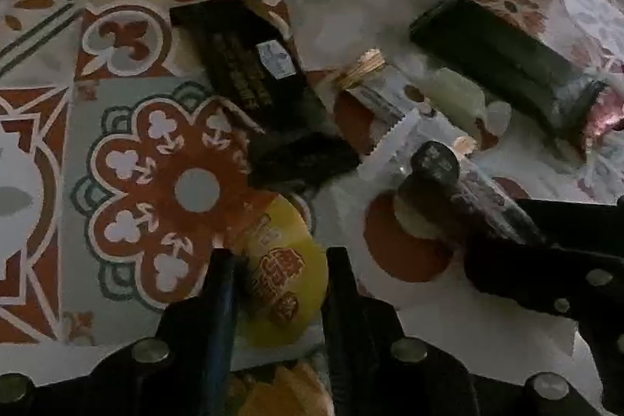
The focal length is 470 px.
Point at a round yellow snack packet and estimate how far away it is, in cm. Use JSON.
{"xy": [289, 274], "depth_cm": 11.1}
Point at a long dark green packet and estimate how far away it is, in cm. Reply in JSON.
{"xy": [574, 105], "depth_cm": 17.9}
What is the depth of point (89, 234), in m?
0.14
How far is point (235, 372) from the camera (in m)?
0.12
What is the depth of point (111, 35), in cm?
18.5
